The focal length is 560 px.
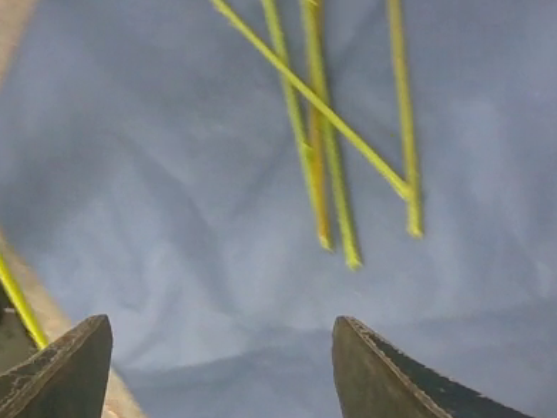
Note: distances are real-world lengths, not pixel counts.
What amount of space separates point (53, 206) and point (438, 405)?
0.386 metres

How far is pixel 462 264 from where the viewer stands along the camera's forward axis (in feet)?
0.962

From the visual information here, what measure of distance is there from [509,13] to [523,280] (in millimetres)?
143

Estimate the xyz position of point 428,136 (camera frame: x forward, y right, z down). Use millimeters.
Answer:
(317, 81, -39)

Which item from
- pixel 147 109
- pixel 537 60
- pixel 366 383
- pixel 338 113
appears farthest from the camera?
pixel 147 109

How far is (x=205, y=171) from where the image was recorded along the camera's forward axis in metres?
0.369

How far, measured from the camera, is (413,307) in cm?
29.7

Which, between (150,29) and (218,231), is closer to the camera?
(218,231)

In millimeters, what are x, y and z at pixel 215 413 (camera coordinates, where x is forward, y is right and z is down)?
(324, -37, 122)

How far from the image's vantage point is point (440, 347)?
287mm

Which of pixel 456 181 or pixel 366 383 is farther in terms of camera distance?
pixel 456 181

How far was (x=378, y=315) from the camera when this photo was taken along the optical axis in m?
0.303

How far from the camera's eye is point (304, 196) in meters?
0.337

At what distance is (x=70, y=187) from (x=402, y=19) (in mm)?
259

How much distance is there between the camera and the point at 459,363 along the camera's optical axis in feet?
0.924

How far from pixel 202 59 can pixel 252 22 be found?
4.2 centimetres

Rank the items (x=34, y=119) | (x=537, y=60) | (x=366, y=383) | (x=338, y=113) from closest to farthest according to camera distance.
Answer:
1. (x=366, y=383)
2. (x=537, y=60)
3. (x=338, y=113)
4. (x=34, y=119)

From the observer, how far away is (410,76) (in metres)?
0.328

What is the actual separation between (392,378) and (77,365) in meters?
0.063

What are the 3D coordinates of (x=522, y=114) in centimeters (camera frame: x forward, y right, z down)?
(30.0, 12.4, -4.7)

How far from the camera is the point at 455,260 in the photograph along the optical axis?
295 millimetres

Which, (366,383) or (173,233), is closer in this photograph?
(366,383)

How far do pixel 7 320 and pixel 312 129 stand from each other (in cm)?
27.2
